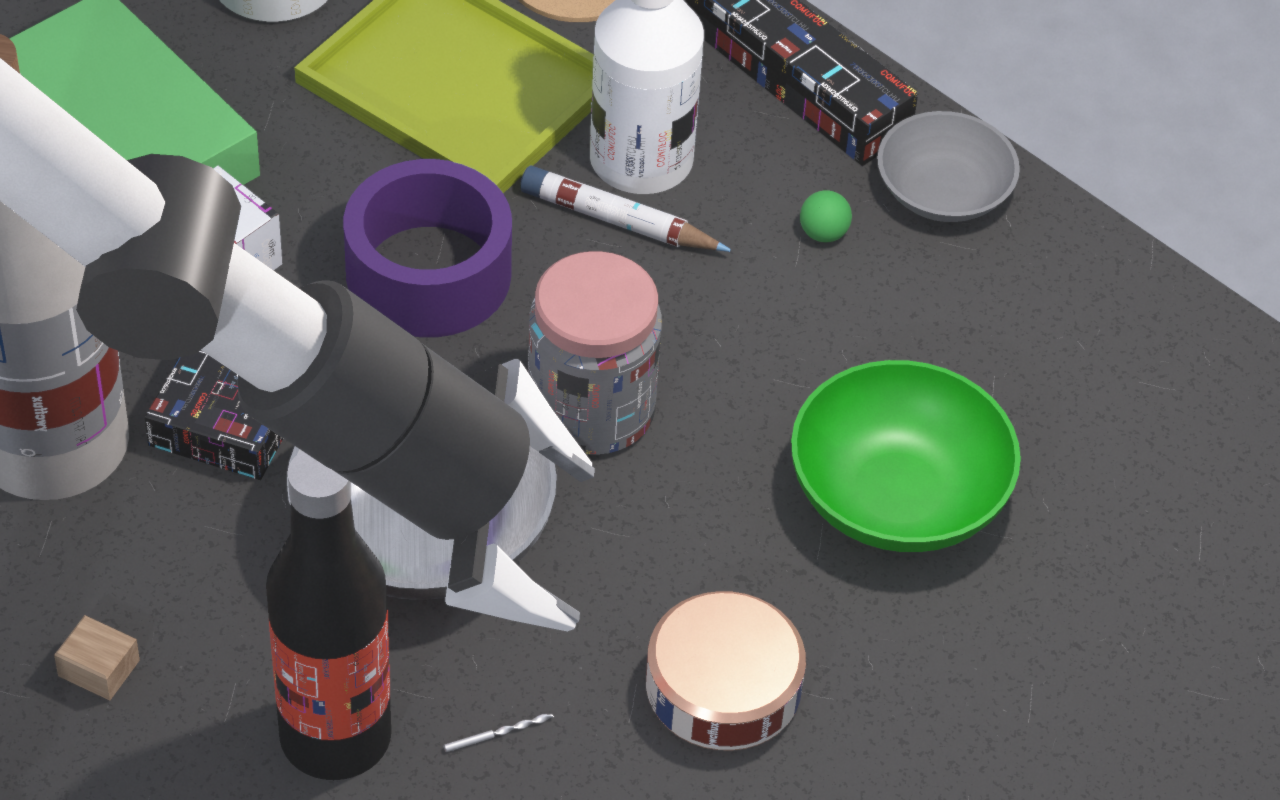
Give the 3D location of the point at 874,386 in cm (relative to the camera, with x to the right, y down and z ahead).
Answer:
(13.5, -0.8, 181.1)

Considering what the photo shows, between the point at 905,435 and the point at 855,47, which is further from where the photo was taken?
the point at 855,47

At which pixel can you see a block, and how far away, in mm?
[97,657], 1676 mm

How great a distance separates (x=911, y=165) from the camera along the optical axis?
1948 millimetres

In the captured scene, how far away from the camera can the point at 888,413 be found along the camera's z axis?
71.50 inches

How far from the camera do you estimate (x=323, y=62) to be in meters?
1.98

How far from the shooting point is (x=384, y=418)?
4.030 ft

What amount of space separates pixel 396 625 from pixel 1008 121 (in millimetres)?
1647

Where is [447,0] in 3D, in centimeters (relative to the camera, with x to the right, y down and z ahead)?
(-12.4, -25.8, 202.5)

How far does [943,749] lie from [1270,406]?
32.0cm

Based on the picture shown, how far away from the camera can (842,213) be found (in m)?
1.89

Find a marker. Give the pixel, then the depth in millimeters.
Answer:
(615,210), 1902 millimeters

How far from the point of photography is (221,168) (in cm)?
186.7

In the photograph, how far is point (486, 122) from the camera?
195.9 cm

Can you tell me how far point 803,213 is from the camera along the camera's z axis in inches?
74.72

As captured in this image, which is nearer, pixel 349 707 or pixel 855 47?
pixel 349 707

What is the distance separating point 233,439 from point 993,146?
1.687ft

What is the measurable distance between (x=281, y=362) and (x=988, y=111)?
211.3cm

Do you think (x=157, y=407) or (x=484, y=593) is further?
(x=157, y=407)
